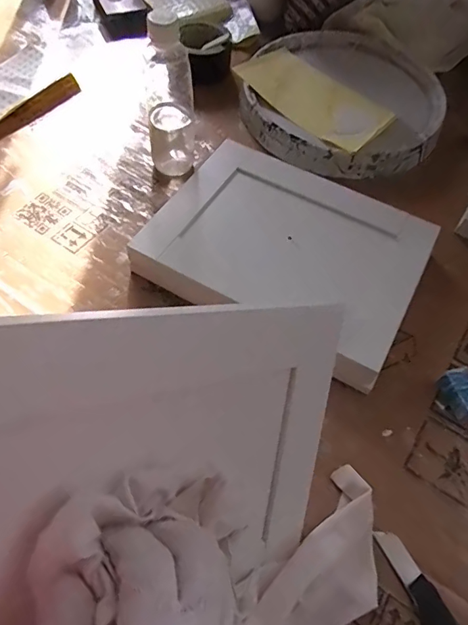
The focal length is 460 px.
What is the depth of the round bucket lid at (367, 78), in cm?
68.1
